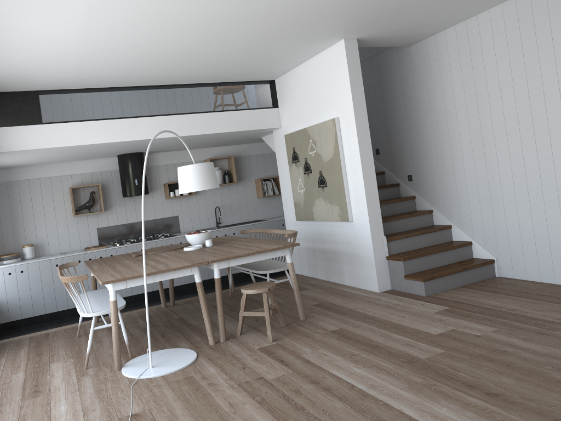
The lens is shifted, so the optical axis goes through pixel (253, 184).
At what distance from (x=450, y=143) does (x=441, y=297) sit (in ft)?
6.26

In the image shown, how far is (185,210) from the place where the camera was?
832 centimetres

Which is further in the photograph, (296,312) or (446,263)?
(446,263)

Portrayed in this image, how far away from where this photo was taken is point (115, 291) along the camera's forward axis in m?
4.08

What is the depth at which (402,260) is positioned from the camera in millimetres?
5187

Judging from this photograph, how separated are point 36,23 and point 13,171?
13.7 feet

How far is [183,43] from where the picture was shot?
15.6ft

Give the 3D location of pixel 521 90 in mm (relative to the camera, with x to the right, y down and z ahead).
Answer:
(2674, -940, 4823)

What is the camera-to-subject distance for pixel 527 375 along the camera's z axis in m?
2.91

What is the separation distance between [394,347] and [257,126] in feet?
12.9

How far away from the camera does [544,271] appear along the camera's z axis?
4.83 m

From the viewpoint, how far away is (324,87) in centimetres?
586

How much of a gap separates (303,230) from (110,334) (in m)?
2.90

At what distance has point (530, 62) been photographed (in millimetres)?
4703

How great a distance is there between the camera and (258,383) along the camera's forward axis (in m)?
3.34

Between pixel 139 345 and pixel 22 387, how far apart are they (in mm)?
1062

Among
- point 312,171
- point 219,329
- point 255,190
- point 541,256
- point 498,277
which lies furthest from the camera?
point 255,190

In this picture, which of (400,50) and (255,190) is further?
(255,190)

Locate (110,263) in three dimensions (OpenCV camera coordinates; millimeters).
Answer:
(-1522, 849, 5212)

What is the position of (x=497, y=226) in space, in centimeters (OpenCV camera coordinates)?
(267, 45, 527)

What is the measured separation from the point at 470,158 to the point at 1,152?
211 inches

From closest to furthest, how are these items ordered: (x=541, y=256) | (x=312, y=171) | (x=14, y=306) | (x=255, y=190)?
(x=541, y=256) < (x=312, y=171) < (x=14, y=306) < (x=255, y=190)

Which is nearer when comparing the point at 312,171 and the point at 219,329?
the point at 219,329
